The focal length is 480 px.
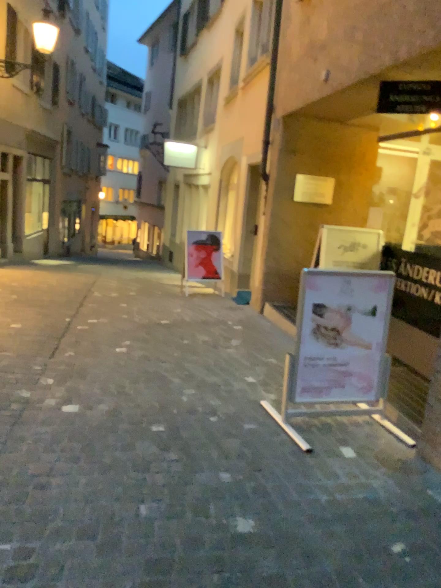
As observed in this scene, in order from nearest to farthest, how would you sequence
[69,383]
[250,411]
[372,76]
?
[250,411]
[69,383]
[372,76]

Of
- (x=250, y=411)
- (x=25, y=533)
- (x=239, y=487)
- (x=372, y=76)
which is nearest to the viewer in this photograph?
(x=25, y=533)

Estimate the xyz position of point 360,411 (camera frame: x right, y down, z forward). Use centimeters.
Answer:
(97, 85, 330)

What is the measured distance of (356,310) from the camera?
10.2 feet

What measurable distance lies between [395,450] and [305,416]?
1.94 feet

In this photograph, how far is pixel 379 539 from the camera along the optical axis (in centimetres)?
202

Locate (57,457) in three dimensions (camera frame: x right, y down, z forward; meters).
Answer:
(-0.84, 0.87, 2.48)

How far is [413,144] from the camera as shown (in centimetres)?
455

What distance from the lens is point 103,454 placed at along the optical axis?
2531mm

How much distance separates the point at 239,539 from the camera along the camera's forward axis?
1.96 meters

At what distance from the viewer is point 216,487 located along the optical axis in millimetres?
2326

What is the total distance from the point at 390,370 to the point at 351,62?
263cm

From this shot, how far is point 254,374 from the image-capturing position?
3.97m

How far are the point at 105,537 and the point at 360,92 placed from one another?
3.93m

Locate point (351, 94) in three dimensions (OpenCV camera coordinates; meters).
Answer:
(1.18, -1.74, 4.32)

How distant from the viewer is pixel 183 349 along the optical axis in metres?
4.52

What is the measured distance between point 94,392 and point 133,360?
0.77m

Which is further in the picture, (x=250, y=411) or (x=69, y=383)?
(x=69, y=383)

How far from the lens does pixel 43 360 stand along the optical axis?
393cm

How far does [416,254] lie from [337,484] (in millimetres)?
2715

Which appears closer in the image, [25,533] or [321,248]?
[25,533]

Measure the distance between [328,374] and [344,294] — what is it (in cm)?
54

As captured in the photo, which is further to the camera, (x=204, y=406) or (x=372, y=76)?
(x=372, y=76)
